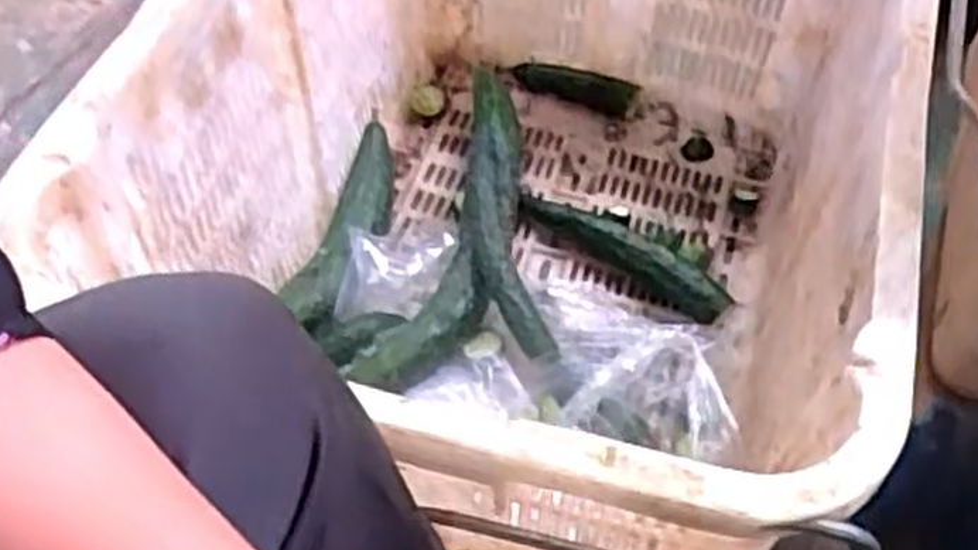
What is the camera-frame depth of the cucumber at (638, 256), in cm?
97.9
